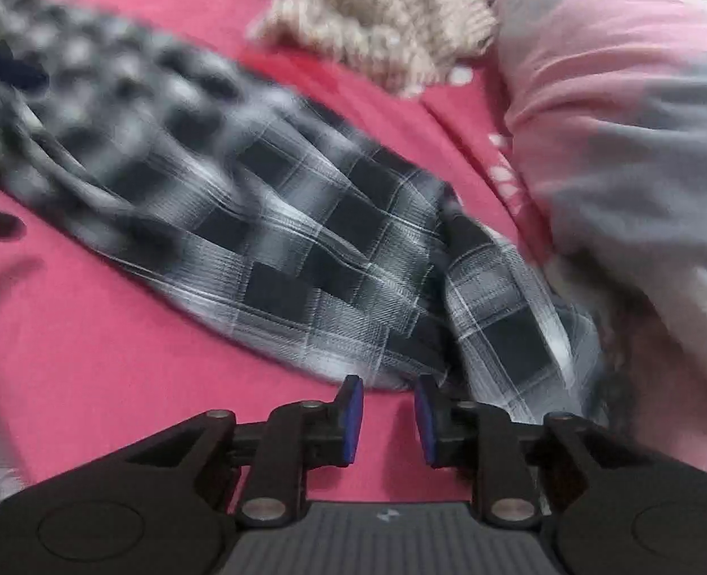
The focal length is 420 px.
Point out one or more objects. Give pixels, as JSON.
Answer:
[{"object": "pink-and-grey duvet", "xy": [664, 163]}]

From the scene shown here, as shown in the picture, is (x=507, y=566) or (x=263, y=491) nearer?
(x=507, y=566)

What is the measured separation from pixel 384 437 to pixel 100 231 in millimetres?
160

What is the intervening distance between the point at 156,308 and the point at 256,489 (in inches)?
5.22

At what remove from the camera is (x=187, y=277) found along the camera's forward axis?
0.567 feet

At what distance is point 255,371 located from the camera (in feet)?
0.567

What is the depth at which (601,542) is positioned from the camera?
42 mm

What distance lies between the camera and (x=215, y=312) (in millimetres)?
170

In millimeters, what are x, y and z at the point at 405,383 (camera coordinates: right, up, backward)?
(22, -42, -180)

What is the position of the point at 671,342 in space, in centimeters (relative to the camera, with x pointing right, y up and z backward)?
(15.7, -2.6, -16.6)

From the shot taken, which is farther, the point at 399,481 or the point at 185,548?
the point at 399,481

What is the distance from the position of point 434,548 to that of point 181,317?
15.5cm

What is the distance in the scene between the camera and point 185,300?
171 mm

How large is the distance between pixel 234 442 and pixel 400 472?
3.88 inches

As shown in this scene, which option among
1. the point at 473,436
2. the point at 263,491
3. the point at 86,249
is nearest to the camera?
the point at 263,491

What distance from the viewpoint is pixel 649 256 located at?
0.559ft

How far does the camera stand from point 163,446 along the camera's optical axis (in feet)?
0.250

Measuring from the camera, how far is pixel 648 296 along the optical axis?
0.179 metres
